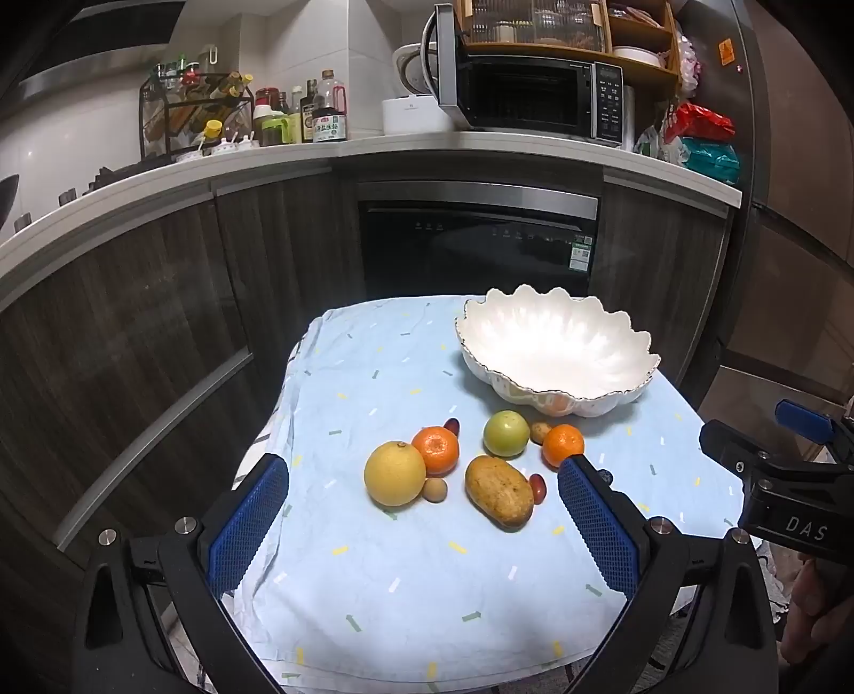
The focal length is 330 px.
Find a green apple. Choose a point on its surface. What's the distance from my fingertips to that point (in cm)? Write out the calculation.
Where the fingertips would meet: pixel (421, 448), depth ~ 13.1 cm
Green apple: pixel (506, 433), depth ~ 30.7 cm
Ahead = object depth - fingertip depth = 30.7 - 13.1 = 17.6 cm
Right of the fingertips ~ 8.2 cm
Down from the fingertips ~ 3.4 cm
Straight-line distance = sqrt(ahead**2 + right**2 + down**2) = sqrt(17.6**2 + 8.2**2 + 3.4**2) = 19.7 cm
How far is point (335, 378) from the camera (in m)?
0.428
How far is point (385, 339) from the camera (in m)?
0.512
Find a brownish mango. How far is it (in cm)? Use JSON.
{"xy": [499, 492], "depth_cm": 25.5}
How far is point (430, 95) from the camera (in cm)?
71.9
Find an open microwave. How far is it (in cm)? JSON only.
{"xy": [528, 96], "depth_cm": 63.1}
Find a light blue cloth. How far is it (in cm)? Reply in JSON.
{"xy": [416, 577], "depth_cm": 22.0}
